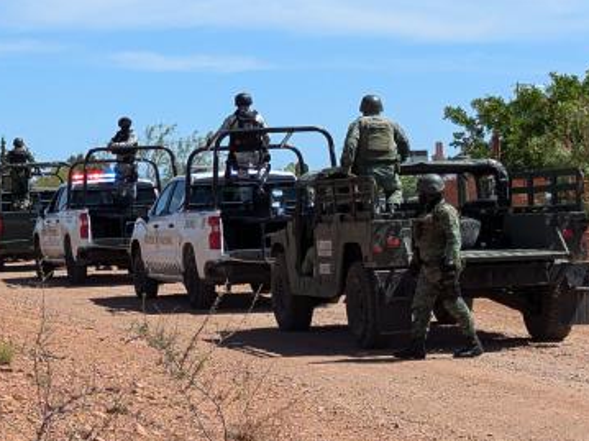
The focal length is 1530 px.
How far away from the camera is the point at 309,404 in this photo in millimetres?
11075

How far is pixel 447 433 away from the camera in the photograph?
9901 millimetres

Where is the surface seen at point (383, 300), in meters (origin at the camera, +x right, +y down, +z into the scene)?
(0.80, 0.73, 14.04)

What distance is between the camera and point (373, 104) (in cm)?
1513

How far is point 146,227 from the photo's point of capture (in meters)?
21.2

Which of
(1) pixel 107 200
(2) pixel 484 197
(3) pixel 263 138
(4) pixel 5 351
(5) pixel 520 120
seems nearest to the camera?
(4) pixel 5 351

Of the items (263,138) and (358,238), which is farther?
(263,138)

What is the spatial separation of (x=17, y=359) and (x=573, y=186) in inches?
225

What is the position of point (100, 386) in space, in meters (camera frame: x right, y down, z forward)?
(-1.42, 1.22, 11.15)

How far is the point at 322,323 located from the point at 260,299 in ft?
10.7

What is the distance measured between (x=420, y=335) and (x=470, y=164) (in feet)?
8.26

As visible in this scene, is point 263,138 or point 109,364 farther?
point 263,138

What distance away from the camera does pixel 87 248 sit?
80.1 ft

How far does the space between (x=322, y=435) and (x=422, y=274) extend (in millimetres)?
3915

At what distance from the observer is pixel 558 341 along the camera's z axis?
15.3 meters

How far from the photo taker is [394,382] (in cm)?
1222

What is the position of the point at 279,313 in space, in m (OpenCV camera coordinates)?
(-0.16, 1.00, 16.47)

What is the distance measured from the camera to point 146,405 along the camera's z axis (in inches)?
407

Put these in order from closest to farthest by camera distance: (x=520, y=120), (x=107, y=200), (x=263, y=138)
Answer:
(x=263, y=138) < (x=107, y=200) < (x=520, y=120)

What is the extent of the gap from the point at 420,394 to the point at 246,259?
6542mm

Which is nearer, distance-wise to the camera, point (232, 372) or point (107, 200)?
point (232, 372)

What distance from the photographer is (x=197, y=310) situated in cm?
1919

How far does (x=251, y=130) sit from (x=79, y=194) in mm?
8691
